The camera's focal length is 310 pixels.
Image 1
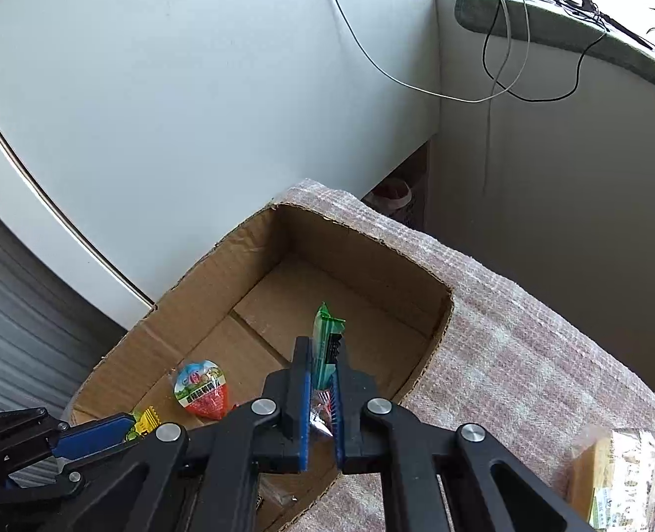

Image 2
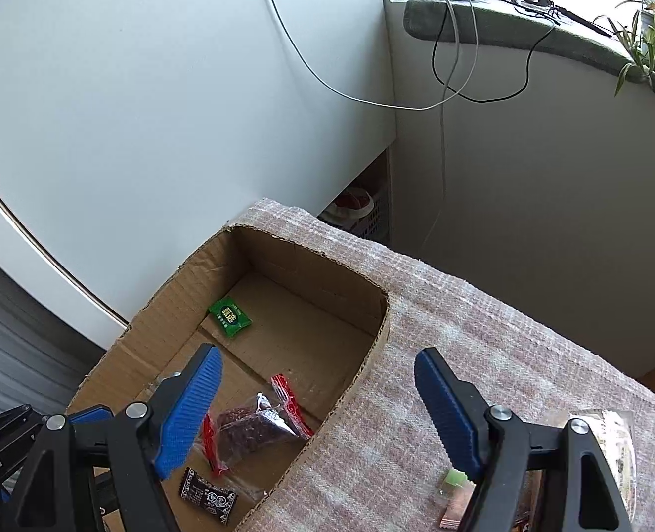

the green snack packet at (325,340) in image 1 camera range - 103 millimeters
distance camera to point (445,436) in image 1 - 69 millimeters
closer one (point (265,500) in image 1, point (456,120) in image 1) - point (265,500) in image 1
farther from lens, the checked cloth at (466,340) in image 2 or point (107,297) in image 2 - point (107,297) in image 2
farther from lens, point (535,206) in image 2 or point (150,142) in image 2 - point (535,206) in image 2
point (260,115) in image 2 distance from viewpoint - 334 millimeters
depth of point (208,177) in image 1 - 279 millimeters
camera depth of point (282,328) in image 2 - 252 millimeters
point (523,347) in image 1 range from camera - 193 millimeters
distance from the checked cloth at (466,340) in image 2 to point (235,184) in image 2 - 305 millimeters
